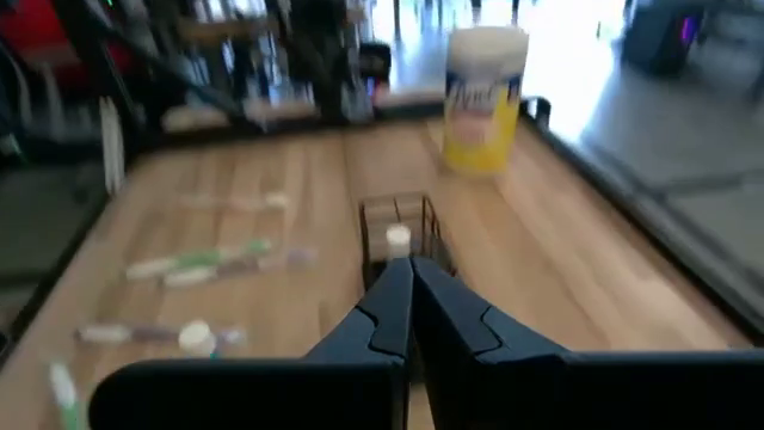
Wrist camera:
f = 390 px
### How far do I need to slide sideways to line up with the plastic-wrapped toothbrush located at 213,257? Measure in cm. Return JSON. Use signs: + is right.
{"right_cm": -22.1}

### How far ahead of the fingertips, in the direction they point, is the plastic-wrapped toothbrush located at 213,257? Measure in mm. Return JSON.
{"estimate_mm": 341}

